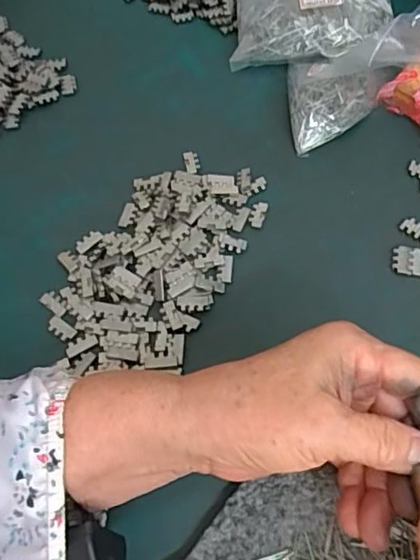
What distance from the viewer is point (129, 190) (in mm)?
410

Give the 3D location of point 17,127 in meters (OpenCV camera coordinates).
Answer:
(-0.156, -0.126, 0.457)

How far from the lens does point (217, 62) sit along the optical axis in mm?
460

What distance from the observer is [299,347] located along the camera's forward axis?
254 millimetres

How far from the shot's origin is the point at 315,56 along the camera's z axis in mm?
436

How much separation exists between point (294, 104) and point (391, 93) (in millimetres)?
75

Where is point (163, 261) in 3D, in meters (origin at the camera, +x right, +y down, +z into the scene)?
(-0.030, -0.013, 0.370)

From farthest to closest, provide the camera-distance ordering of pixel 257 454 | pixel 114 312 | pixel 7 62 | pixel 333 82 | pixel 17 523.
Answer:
1. pixel 7 62
2. pixel 333 82
3. pixel 114 312
4. pixel 17 523
5. pixel 257 454

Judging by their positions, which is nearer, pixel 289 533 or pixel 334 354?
pixel 334 354

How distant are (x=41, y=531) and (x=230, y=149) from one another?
0.272 metres

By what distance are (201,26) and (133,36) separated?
0.216 ft

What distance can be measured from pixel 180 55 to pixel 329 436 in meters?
0.372

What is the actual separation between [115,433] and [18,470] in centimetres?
4.3

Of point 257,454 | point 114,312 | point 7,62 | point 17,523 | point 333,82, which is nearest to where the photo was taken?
point 257,454

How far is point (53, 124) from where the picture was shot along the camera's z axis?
0.459 metres

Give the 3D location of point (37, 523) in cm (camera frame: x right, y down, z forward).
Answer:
(-7.4, 10.5, 25.5)

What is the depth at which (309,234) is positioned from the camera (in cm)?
37.7

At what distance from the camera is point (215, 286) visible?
363 mm

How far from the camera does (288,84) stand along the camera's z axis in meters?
0.429

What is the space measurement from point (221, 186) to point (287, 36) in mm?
146

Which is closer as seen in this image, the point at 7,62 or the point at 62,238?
the point at 62,238

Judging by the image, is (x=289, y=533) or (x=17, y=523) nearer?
(x=17, y=523)

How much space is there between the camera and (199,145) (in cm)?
41.7
